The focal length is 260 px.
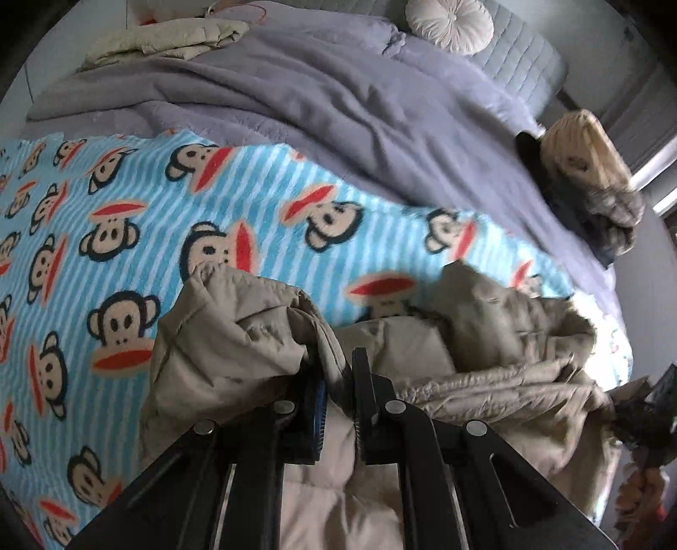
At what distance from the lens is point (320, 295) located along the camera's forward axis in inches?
8.82

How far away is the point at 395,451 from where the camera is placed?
65 mm

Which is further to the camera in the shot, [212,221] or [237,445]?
[212,221]

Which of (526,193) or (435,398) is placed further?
(526,193)

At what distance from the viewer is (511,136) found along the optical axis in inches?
20.14

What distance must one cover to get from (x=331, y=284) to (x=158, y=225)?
0.174m

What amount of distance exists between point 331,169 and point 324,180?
30 millimetres

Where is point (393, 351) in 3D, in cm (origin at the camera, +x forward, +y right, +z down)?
(17.7, 3.8, 4.5)

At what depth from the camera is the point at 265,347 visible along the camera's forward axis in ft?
0.305

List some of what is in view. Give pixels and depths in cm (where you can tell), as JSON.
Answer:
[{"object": "monkey-print blanket", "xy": [105, 203]}, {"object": "grey-purple duvet", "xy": [296, 97], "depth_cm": 28.9}]

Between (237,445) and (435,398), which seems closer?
(237,445)

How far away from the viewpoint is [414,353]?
0.183m

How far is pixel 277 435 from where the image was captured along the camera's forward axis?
0.215 feet

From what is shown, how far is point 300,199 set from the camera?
243 millimetres

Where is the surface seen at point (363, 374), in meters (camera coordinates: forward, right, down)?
(0.098, 0.009, 0.034)

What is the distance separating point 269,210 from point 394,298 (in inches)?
5.74

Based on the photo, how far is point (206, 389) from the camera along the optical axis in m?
0.095

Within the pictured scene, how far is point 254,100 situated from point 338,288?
29.4 centimetres
